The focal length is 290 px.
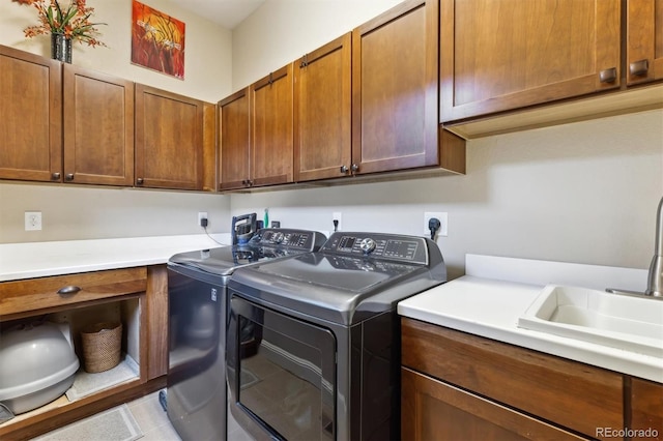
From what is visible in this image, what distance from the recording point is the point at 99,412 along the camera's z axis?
1.77 meters

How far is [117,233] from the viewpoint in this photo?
225cm

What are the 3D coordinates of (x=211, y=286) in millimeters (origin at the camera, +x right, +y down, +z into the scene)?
(-533, 293, 1311)

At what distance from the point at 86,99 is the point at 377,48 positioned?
1.85 metres

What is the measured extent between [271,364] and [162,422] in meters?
1.18

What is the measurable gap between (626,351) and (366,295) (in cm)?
59

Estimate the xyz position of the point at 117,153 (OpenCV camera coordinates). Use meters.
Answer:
(-1.46, -0.46, 2.02)

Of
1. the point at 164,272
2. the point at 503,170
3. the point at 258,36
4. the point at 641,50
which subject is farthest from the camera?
the point at 258,36

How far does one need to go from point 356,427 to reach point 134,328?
1.76m

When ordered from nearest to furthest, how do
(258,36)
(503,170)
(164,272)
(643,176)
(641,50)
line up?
(641,50), (643,176), (503,170), (164,272), (258,36)

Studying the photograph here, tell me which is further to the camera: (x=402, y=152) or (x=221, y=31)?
(x=221, y=31)

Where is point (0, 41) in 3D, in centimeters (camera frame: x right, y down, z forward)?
(-203, -110, 181)

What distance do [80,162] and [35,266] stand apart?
0.69 metres

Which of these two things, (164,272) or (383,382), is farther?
(164,272)

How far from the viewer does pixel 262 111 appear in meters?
2.00

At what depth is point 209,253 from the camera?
66.2 inches

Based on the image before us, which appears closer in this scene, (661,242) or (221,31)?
(661,242)

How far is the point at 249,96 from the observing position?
2115 millimetres

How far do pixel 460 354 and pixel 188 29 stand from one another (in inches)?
125

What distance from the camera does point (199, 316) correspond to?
139 cm

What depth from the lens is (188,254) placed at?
1.65 metres

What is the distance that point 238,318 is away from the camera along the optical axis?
3.92 feet

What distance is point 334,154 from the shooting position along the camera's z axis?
5.09 feet
